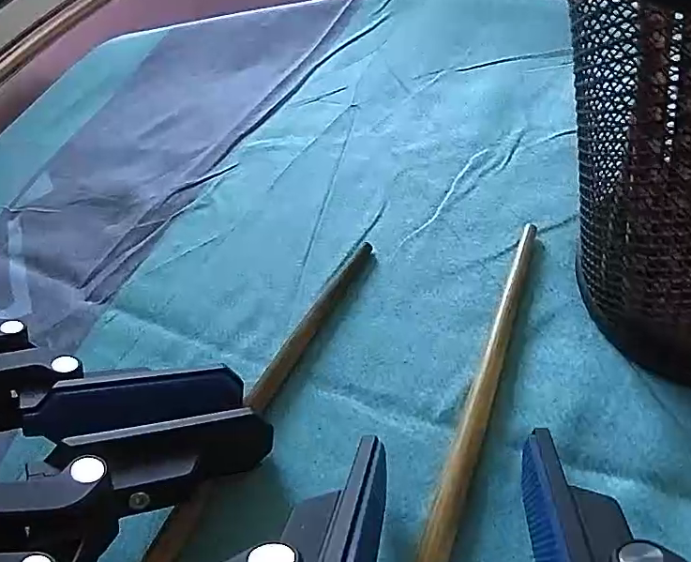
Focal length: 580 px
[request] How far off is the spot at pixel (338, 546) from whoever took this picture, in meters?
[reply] 0.082
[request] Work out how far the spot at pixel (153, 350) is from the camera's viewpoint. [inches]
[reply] 7.3
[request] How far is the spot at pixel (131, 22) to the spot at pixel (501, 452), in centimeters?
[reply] 74.1
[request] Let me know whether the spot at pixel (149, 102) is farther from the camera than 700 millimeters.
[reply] No.
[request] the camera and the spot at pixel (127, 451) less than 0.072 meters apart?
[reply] No.
